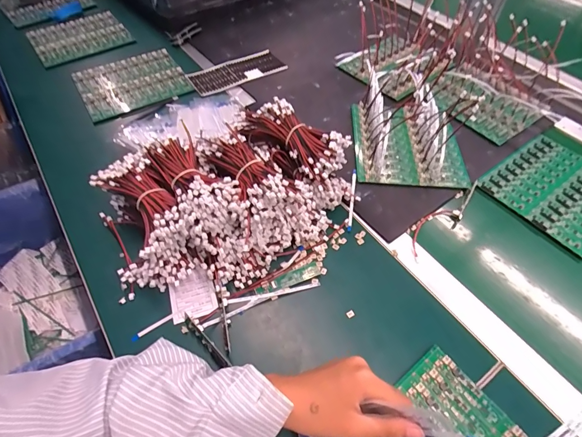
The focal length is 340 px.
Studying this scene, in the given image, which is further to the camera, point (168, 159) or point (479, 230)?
point (479, 230)

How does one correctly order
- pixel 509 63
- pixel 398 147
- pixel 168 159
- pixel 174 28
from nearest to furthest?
pixel 168 159 < pixel 398 147 < pixel 509 63 < pixel 174 28

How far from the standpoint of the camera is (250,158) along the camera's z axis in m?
0.445

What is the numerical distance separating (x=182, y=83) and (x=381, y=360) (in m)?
0.601

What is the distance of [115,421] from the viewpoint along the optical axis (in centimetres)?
29.4

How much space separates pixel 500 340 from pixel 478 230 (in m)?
0.930

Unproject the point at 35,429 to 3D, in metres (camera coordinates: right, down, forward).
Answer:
(-0.202, 0.166, 0.271)

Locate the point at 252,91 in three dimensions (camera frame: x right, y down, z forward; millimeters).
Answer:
(-75, -245, 663)

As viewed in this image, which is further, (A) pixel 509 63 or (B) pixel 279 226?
(A) pixel 509 63

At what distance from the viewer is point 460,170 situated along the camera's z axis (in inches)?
21.33

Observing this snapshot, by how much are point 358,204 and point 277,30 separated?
20.70 inches

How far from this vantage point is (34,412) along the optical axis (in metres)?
0.280

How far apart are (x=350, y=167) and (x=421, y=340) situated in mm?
280

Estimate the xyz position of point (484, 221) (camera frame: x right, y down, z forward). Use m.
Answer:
(0.675, 0.010, 1.199)

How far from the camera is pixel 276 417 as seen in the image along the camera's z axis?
0.286m

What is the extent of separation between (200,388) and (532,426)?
1.066 feet

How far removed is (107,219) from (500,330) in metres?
0.527

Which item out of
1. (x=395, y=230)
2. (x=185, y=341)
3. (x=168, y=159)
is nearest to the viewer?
(x=185, y=341)

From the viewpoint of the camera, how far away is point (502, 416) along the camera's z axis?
0.345 m

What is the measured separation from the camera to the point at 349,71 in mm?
686

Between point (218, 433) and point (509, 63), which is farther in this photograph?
point (509, 63)

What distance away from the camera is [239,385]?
30.4 centimetres

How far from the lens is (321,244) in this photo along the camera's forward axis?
0.469 metres
